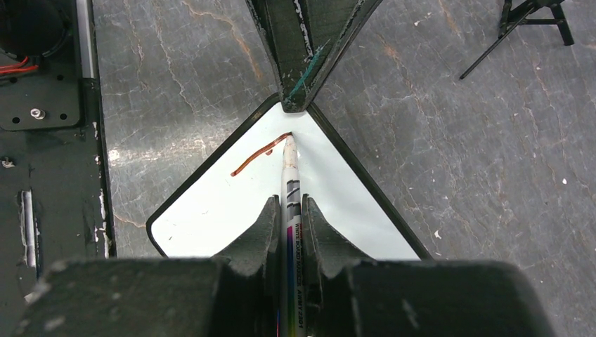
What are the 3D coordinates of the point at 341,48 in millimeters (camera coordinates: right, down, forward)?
(22, -61, 151)

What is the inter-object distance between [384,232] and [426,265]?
0.518ft

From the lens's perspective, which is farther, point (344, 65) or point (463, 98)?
point (463, 98)

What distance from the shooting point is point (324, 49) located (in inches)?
5.98

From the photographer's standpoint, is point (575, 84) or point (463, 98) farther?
point (575, 84)

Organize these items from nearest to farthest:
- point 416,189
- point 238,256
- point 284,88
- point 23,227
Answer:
point 238,256, point 284,88, point 23,227, point 416,189

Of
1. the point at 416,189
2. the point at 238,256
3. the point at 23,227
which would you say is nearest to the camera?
the point at 238,256

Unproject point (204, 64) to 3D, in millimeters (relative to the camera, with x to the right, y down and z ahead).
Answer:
(-102, -116, 334)

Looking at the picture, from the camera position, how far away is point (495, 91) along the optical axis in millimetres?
397

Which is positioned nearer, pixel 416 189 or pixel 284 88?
pixel 284 88

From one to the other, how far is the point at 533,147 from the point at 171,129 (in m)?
0.454

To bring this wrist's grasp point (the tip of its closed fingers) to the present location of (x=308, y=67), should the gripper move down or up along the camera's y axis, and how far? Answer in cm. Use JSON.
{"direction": "up", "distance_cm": 7.0}

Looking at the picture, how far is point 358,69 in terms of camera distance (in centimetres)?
36.6

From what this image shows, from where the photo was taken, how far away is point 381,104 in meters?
0.366

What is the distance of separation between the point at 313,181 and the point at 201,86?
20.5 cm

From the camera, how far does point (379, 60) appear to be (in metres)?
0.372

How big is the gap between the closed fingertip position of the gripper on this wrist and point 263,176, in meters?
0.064

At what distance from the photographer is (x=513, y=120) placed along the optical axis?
1.304ft

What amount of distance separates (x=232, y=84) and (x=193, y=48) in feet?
0.189

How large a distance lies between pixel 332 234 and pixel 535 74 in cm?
47.2

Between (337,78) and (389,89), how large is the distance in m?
0.067

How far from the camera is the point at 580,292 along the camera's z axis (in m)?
0.387

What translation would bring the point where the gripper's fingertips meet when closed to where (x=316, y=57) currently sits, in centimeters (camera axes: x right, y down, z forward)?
(1.2, -7.4, 0.6)

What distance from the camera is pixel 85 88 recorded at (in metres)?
0.308

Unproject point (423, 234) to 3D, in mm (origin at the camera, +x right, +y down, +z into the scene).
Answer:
(150, 76, 357)

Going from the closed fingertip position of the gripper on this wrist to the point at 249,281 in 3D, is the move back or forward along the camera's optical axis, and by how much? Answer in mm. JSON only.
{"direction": "back", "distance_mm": 106}

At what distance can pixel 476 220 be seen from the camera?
372 millimetres
